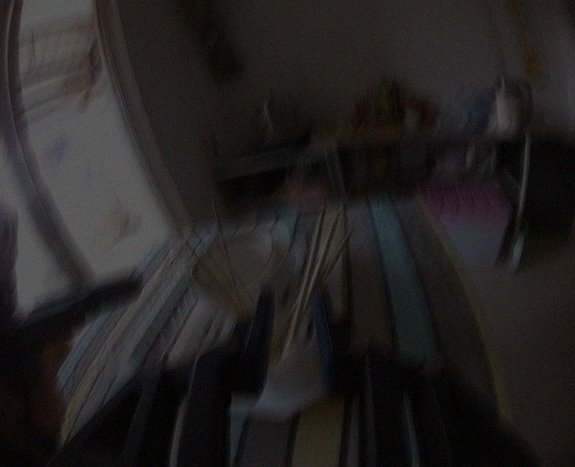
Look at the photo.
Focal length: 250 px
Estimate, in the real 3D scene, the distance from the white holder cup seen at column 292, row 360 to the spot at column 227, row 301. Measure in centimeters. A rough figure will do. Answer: 9 centimetres
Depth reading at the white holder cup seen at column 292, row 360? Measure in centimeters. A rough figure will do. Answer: 20 centimetres
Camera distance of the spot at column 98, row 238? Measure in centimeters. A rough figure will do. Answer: 289 centimetres
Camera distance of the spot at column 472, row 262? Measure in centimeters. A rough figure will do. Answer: 108 centimetres
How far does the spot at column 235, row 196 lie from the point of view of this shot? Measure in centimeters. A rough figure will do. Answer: 156 centimetres
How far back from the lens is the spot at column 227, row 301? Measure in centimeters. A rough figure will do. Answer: 24 centimetres
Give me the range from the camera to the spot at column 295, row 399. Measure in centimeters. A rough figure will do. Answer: 20 centimetres
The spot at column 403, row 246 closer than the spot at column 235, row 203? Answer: Yes
